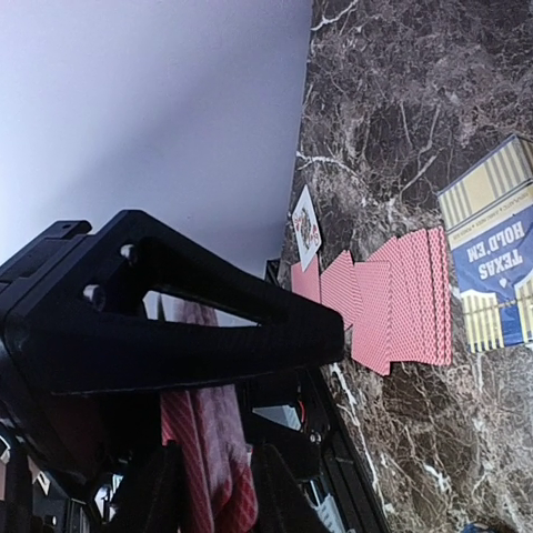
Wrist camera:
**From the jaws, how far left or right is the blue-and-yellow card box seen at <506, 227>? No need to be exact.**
Just about 13 centimetres to the right.

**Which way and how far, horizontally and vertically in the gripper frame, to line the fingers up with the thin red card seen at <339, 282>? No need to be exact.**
You'd move 12 centimetres to the right and 8 centimetres down.

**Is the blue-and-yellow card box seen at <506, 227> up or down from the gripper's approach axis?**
It's up in the gripper's frame.

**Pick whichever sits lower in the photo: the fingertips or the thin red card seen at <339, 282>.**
The fingertips are lower in the photo.

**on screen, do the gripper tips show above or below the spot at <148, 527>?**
In the picture, the gripper tips are above the spot at <148, 527>.

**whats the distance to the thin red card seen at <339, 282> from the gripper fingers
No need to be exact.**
Close to 30 centimetres.

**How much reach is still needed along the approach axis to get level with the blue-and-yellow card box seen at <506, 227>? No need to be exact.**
It's 7 centimetres.

